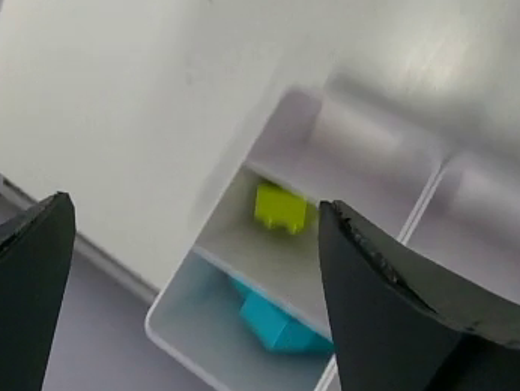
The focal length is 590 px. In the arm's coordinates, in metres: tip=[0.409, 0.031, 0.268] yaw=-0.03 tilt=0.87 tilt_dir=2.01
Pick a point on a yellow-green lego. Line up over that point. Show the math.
Yellow-green lego: pixel (281, 209)
Going straight down, the gripper lands at: (403, 126)
Gap right in the picture: about -0.055 m
Gap up in the picture: about -0.047 m
Picture right, in the arm's axes = (cos(yaw), sin(yaw)) = (cos(-0.03), sin(-0.03)) = (1.000, -0.030)
Picture up, in the arm's axes = (-sin(yaw), cos(yaw)) = (0.030, 1.000)
Move = gap right * picture right + gap up * picture up = -0.055 * (1.000, -0.030) + (-0.047) * (0.030, 1.000) = (-0.056, -0.045) m
Goal = tip + move = (0.409, 0.031) + (-0.056, -0.045) = (0.353, -0.014) m
Distance to move = sqrt((-0.056)^2 + (-0.045)^2) = 0.072 m
Already lined up (within 0.02 m)? 0.072 >= 0.02, so no
